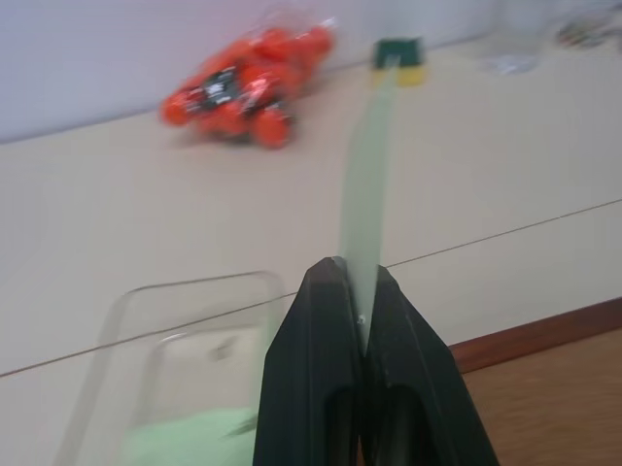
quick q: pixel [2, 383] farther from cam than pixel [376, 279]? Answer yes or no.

Yes

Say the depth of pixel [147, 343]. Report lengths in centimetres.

Around 27.3 cm

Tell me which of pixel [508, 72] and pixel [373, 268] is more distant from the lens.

Pixel [508, 72]

